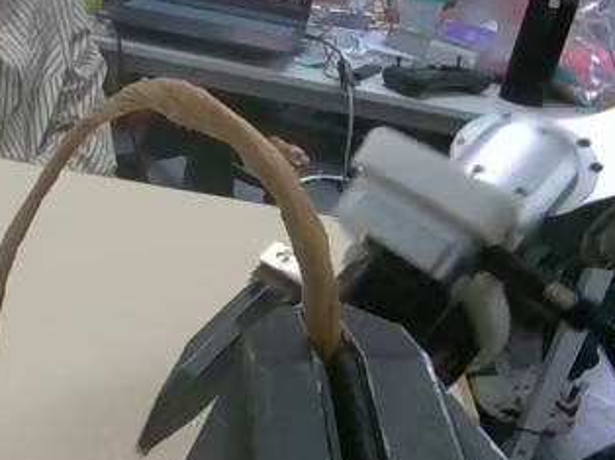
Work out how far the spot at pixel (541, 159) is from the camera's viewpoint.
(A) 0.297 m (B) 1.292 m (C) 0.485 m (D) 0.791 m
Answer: A
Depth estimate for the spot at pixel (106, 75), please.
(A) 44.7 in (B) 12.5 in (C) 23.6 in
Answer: A
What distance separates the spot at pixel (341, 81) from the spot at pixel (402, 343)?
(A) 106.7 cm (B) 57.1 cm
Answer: A
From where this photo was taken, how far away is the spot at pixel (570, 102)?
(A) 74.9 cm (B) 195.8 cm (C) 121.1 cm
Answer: C
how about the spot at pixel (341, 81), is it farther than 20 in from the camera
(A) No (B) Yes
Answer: B
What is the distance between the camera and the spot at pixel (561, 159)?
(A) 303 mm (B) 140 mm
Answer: A
